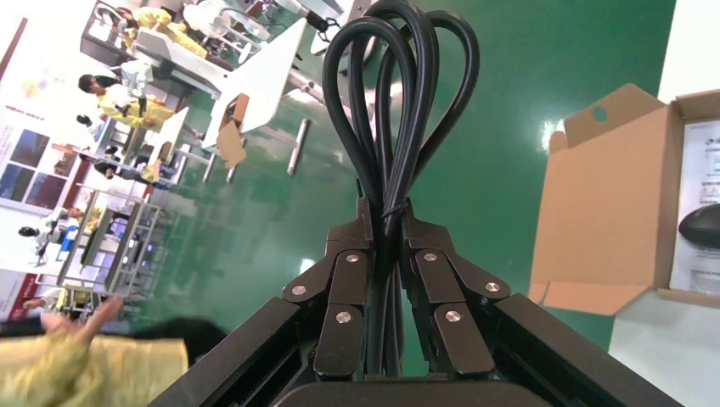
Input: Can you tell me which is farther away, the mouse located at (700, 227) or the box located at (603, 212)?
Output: the box
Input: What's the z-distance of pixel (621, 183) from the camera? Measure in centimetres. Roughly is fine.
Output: 49 cm
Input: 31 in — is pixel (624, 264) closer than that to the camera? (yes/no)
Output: yes
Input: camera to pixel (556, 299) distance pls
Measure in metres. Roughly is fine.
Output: 0.54 m
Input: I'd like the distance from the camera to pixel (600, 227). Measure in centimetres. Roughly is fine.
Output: 50 cm
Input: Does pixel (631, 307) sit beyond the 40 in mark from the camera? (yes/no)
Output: no
